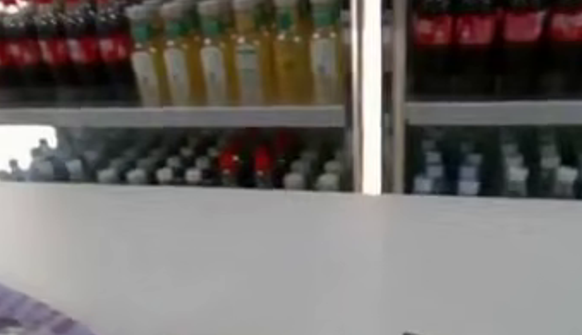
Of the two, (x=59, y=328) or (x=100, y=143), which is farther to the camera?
(x=100, y=143)

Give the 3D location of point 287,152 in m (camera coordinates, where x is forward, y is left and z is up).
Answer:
(1.259, 0.008, 0.031)

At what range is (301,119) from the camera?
3.561 ft

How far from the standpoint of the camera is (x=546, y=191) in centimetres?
103.4

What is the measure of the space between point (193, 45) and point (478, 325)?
0.893 meters

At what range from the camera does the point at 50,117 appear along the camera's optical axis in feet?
4.041

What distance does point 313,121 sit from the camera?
3.557 feet

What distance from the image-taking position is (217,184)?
4.005 ft

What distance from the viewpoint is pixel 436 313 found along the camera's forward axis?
37.2cm

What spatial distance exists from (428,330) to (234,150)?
91.2 centimetres

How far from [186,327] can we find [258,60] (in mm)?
770

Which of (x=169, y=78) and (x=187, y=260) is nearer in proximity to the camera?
(x=187, y=260)

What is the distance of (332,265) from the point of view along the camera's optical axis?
1.430 ft

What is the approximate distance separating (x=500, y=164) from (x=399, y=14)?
0.361 m

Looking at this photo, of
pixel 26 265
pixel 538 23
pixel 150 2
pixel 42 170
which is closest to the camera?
pixel 26 265

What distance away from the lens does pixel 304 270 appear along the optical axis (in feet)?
1.416

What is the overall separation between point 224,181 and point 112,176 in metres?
0.270

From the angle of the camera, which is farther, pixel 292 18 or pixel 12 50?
pixel 12 50

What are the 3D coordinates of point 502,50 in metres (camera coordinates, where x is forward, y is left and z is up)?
(0.986, -0.353, 0.193)

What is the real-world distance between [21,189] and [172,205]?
0.651 feet

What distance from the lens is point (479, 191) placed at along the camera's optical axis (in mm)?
1124

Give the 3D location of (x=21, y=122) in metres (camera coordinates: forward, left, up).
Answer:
(1.268, 0.600, 0.098)

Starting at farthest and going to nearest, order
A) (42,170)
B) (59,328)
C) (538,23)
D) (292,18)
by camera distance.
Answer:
(42,170)
(292,18)
(538,23)
(59,328)
